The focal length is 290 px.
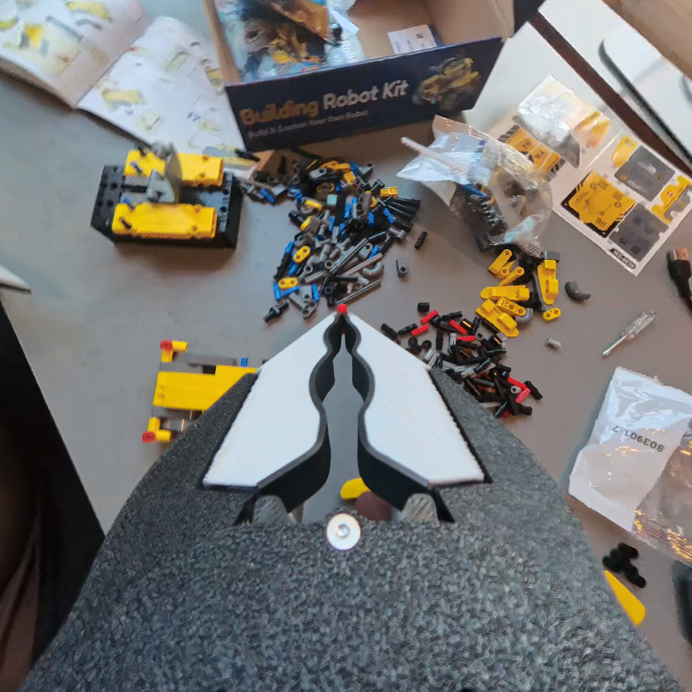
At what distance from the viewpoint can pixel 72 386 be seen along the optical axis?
22.2cm

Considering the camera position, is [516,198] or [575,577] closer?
[575,577]

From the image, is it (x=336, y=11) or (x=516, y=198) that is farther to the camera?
(x=336, y=11)

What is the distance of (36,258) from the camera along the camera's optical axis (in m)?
0.24

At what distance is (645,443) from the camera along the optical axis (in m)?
0.21

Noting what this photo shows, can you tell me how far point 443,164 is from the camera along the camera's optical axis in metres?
0.21

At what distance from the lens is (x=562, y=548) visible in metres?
0.05

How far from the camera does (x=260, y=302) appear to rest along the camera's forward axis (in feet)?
0.80

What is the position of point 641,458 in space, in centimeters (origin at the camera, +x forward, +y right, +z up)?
(20.5, 20.9, -8.0)

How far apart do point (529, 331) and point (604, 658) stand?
246 millimetres

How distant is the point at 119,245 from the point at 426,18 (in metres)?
0.39

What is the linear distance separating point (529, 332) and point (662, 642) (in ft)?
0.76

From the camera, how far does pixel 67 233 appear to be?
24.8cm

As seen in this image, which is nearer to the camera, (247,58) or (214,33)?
(214,33)

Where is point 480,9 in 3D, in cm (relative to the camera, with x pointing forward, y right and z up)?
(25.5, 11.8, 29.6)

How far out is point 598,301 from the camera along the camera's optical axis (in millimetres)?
254

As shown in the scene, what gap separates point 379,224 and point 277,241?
0.296 feet

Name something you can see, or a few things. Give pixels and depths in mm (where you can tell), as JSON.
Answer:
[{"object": "sticker sheet", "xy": [617, 209], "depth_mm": 273}, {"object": "screwdriver", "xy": [629, 333], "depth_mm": 244}, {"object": "small red pin", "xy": [341, 309]}, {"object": "dark blue kit box", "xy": [355, 89], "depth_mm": 236}, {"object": "instruction booklet", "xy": [112, 75], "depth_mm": 270}]
